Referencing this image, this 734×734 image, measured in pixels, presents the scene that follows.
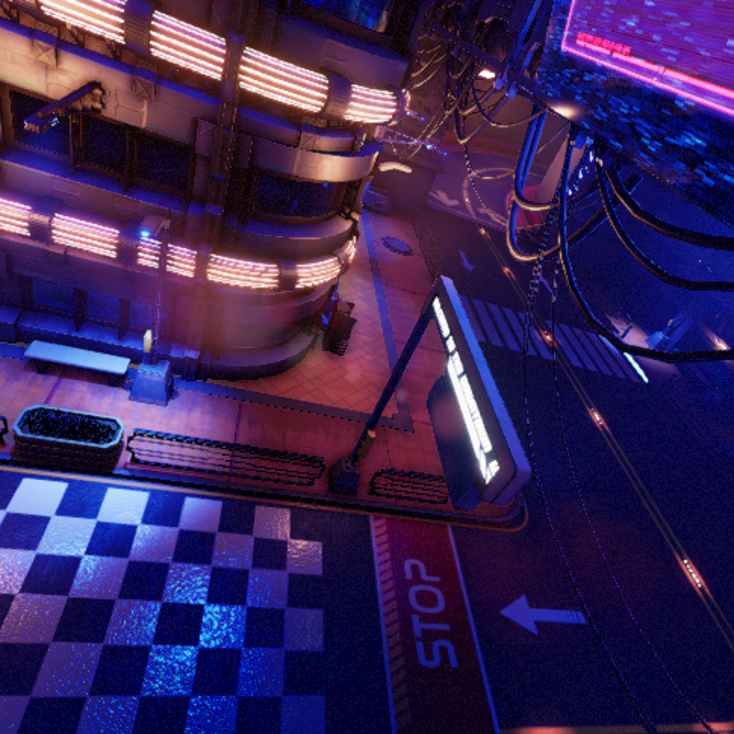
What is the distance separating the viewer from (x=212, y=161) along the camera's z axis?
11.5m

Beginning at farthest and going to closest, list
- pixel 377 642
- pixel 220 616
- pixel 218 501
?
pixel 218 501 → pixel 377 642 → pixel 220 616

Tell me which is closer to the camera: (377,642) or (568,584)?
(377,642)

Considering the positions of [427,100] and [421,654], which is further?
[427,100]

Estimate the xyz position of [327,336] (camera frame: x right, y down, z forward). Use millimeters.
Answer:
(-1500, -1129, 18915)

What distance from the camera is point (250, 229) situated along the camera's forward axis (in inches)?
515

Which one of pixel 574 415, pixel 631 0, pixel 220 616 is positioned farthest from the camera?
pixel 574 415

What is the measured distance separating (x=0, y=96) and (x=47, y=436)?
7652mm

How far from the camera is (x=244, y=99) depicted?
11295mm

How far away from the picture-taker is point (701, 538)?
61.5 ft

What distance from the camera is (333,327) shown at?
18.7m

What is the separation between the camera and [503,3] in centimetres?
1328

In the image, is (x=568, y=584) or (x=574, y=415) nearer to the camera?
(x=568, y=584)

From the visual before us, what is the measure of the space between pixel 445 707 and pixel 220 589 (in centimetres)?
587

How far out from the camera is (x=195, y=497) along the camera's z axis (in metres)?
12.8

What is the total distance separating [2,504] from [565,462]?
1843 cm

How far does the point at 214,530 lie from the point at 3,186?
9592mm

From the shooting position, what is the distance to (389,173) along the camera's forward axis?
33.3m

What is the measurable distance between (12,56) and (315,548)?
1279cm

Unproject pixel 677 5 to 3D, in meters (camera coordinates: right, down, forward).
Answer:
(3.86, -4.47, 6.09)

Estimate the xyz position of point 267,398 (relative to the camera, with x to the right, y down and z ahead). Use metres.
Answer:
(-3.30, 1.09, 16.17)

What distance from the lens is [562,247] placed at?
337 inches

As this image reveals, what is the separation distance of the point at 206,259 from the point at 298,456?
5.63 meters
